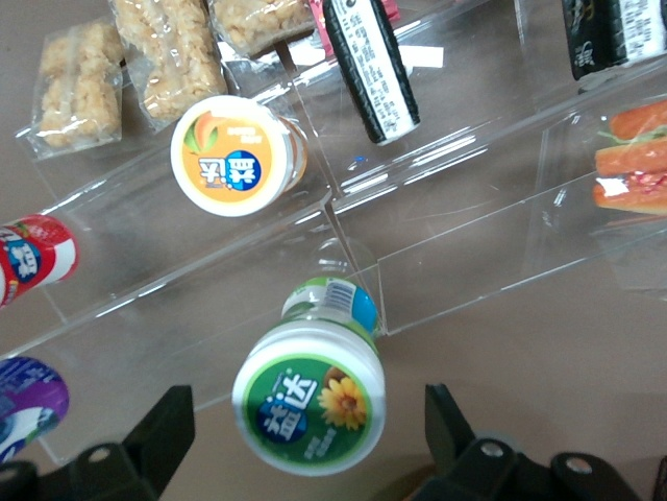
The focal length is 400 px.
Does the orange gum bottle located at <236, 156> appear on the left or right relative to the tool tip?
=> The answer is left.
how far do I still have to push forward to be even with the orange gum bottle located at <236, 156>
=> Estimated 39 mm.
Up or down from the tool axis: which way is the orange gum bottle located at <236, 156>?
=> You'd move up.
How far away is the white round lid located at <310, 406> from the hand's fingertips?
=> I'd put it at 16 mm.
